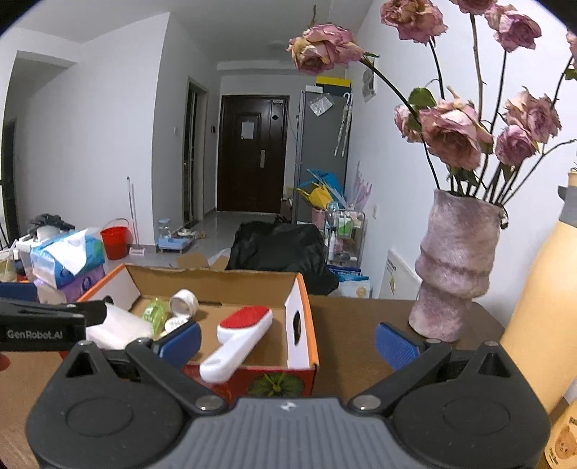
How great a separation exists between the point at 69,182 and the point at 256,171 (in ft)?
9.998

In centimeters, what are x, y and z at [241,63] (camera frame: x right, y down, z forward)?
(-80.6, -327.8, 353.3)

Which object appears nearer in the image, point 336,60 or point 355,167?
point 336,60

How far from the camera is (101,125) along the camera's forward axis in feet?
6.946

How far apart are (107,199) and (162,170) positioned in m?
0.710

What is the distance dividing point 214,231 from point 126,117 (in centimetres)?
188.8

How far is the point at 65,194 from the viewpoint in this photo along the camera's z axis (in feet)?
7.772

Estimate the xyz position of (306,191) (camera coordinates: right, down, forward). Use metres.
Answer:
(0.176, -0.707, 2.702)

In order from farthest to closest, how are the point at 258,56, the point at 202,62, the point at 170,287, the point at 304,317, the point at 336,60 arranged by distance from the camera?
the point at 258,56 > the point at 202,62 > the point at 170,287 > the point at 304,317 > the point at 336,60

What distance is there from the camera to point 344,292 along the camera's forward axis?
65.14 inches

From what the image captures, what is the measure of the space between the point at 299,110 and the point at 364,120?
34.22 inches

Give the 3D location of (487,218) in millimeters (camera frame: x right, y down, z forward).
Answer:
(279, -59, 301)

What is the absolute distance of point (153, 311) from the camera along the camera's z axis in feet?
1.231

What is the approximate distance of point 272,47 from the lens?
298.7 cm

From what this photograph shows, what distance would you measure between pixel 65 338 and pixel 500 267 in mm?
792

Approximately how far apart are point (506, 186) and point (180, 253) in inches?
110.71

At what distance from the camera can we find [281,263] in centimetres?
148.6

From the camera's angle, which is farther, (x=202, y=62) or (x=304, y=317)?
(x=202, y=62)

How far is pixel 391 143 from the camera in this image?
4.580ft

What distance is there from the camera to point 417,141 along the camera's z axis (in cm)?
37.8

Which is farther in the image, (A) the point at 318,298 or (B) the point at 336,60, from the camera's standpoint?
(A) the point at 318,298

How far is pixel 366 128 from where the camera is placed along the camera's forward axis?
194.2cm

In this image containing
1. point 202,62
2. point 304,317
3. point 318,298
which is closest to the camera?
point 304,317
